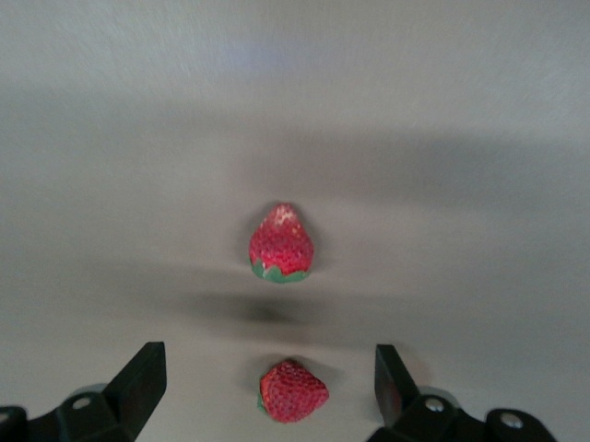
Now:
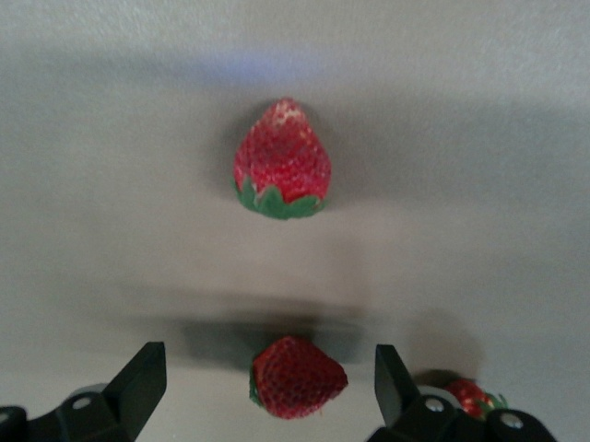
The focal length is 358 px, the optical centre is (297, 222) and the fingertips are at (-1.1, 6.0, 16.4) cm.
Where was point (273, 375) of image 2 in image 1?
[274, 391]
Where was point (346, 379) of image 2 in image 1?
[327, 394]
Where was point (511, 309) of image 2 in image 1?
[448, 340]
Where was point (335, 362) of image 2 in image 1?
[320, 382]
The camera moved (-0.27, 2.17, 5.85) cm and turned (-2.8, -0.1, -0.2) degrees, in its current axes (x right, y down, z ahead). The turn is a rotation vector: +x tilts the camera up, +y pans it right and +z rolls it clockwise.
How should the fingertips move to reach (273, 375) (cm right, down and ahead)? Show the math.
Match in image 1: (274, 391)
Lens distortion: small
Without the rotation = (274, 391) rotated by (2.8, 0.1, 0.2) degrees = (275, 370)
Shift in y = 370 - 375 = -5 px, too small to triangulate
Depth by eye ≈ 13.8 cm
Right of the camera = (x - centre x) × depth / focal length = (273 - 297) × 13.8 / 358 = -0.9 cm
Down from the camera = (y - centre y) × depth / focal length = (375 - 222) × 13.8 / 358 = 5.9 cm
Offset = (right, down, depth) - fingertips = (-0.9, 5.9, 13.8) - (-1.1, 6.0, 16.4) = (0.2, -0.1, -2.6) cm
Is that point where the fingertips would close? maybe
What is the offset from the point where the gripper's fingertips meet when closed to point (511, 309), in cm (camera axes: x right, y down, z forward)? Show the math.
Match in image 1: (448, 340)
Lens distortion: small
Without the rotation = (448, 340) rotated by (2.8, 0.1, 0.2) degrees = (446, 321)
Shift in x = 446 - 511 = -65 px
Pixels from centre = 446 - 297 = 149 px
Depth = (focal length × move right - pixels from centre × move ahead) / shift = (358 × (-0.27) - 149 × 5.85) / (-65) = (-96.66 - 871.65) / (-65) = -968.31 / (-65) = 14.9 cm
Right of the camera = (x - centre x) × depth / focal length = (511 - 297) × 14.9 / 358 = 8.9 cm
Down from the camera = (y - centre y) × depth / focal length = (309 - 222) × 14.9 / 358 = 3.6 cm
Offset = (right, down, depth) - fingertips = (8.9, 3.6, 14.9) - (-1.1, 6.0, 16.4) = (10.0, -2.4, -1.5) cm
Is that point where the fingertips would close? no
